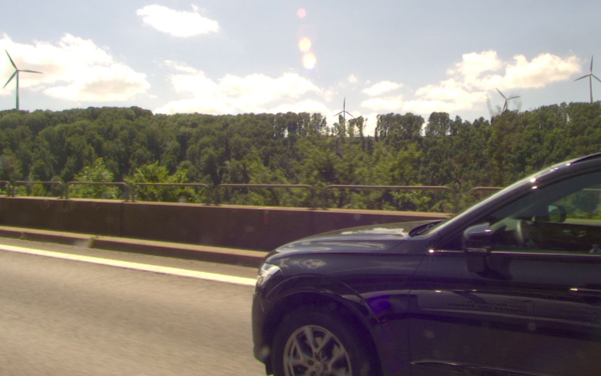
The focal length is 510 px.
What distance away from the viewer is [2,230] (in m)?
13.1

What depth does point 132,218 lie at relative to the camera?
36.9 ft

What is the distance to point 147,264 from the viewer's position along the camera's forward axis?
892 centimetres

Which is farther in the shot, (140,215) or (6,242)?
(6,242)

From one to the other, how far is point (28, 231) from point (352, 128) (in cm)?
809

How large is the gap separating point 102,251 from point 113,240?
1.19 feet

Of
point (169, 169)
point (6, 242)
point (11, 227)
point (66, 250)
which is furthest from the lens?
point (169, 169)

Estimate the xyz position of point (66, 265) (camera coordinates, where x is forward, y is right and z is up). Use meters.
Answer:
(9.06, -3.93, -1.25)

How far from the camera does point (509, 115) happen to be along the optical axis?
1107cm

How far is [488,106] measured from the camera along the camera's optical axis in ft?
38.7

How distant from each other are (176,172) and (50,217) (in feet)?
31.0

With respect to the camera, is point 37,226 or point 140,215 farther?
point 37,226

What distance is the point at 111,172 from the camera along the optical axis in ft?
77.9

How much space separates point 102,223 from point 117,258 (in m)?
2.55

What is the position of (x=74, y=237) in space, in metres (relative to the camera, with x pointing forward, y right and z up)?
(11.36, -4.77, -0.99)

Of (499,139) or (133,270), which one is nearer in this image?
(133,270)

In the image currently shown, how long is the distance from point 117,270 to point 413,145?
8.02m

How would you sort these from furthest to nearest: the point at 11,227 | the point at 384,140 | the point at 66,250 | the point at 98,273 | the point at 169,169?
the point at 169,169
the point at 384,140
the point at 11,227
the point at 66,250
the point at 98,273

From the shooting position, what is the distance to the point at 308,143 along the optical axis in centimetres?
1300

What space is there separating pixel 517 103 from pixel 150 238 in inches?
331

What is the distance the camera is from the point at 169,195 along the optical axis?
70.1 ft

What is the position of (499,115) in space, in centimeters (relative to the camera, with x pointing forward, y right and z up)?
(1142, 458, 159)

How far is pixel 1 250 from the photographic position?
36.0 feet
